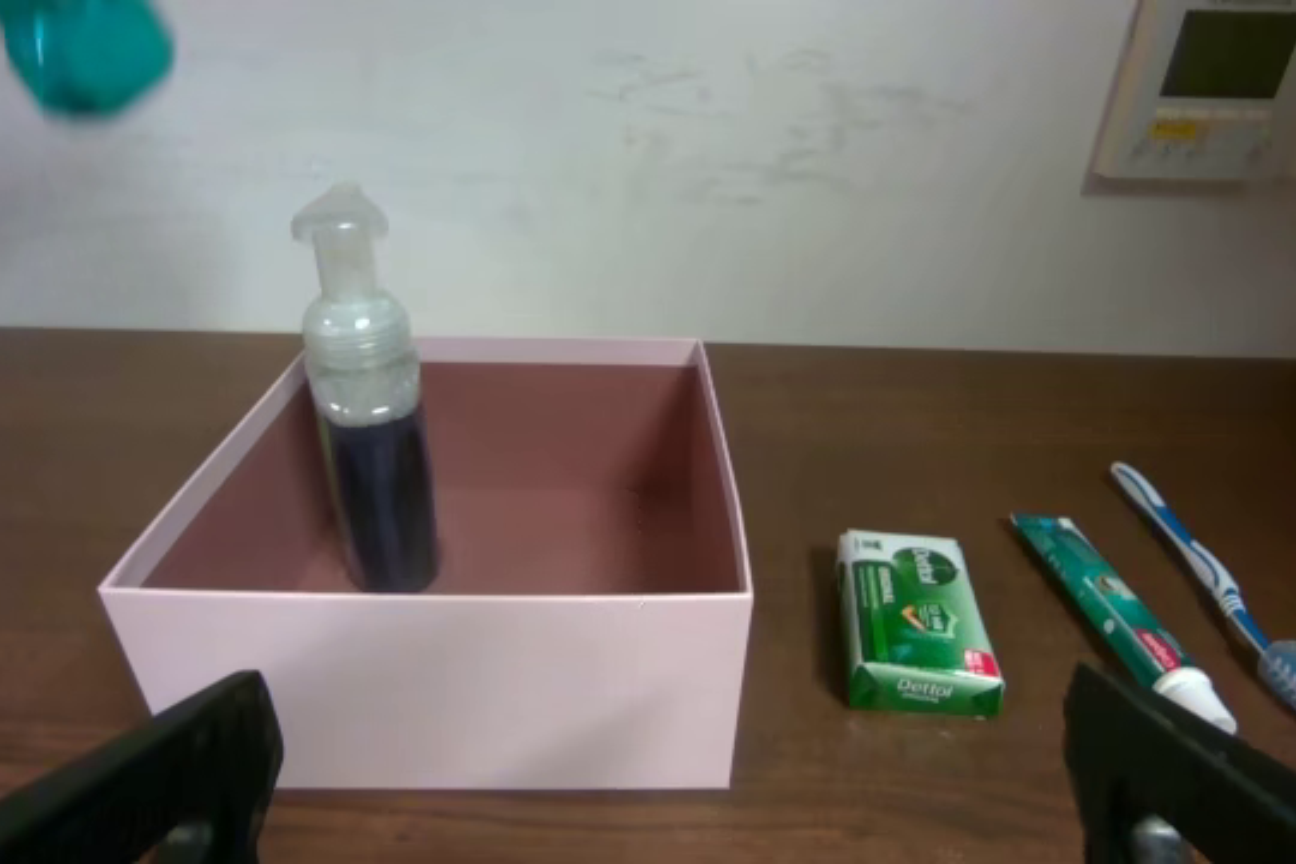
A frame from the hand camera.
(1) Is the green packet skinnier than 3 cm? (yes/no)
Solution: no
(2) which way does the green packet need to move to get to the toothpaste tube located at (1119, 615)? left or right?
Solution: right
